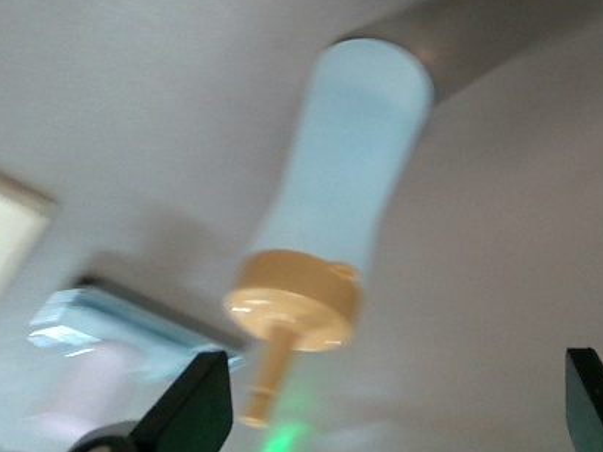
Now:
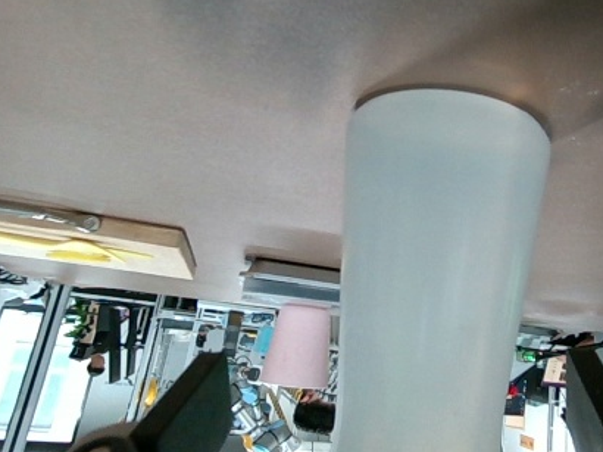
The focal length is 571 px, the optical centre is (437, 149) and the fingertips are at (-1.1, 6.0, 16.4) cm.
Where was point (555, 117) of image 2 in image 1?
[440, 84]
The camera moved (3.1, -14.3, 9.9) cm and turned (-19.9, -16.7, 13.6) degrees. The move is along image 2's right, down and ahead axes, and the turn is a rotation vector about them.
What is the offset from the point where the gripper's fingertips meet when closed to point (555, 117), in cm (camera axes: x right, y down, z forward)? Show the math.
Match in image 1: (440, 84)
Lens distortion: small
Corrected for the turn = (440, 84) rotated by (19.9, 16.7, -13.6) degrees = (577, -162)
Shift in y = -162 − 117 = -279 px
Pixels from centre = -162 − 149 = -311 px
Depth = (focal length × move down − pixels from centre × move ahead) ÷ shift = (571 × (-14.3) − (-311) × 9.9) ÷ (-279) = (-8165.3 − (-3078.9)) ÷ (-279) = -5086.4 ÷ (-279) = 18.2 cm
Right of the camera = (x − centre x) × depth ÷ focal length = (555 − 437) × 18.2 ÷ 571 = 3.8 cm
Down from the camera = (y − centre y) × depth ÷ focal length = (117 − 149) × 18.2 ÷ 571 = -1.0 cm
From the fingertips = (right, down, depth) − fingertips = (3.8, -1.0, 18.2) − (-1.1, 6.0, 16.4) = (4.9, -7.0, 1.8) cm
Would closing now pinch that exact spot? no
